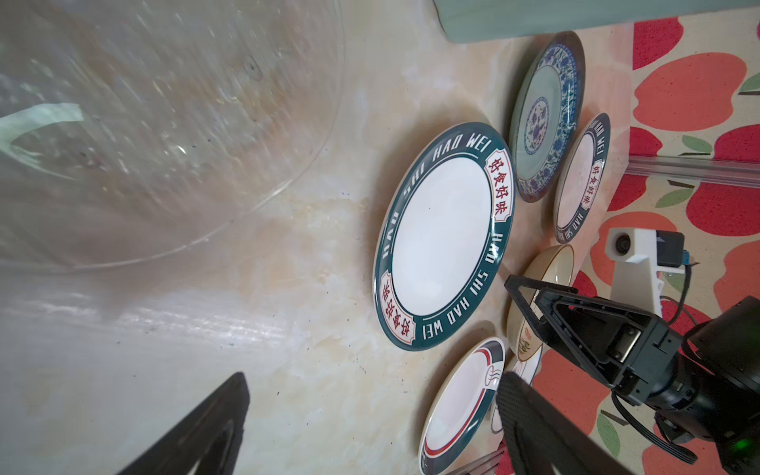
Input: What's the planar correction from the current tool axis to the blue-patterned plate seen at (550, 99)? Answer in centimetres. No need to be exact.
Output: 20 centimetres right / 8 centimetres up
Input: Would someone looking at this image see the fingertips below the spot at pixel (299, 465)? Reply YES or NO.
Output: NO
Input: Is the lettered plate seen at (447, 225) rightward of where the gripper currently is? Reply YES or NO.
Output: YES
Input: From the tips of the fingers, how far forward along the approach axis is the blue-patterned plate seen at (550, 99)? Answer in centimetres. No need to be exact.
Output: roughly 25 centimetres
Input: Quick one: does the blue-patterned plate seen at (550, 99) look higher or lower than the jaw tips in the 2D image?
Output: higher
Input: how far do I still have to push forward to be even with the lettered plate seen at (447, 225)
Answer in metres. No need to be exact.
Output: roughly 0.15 metres
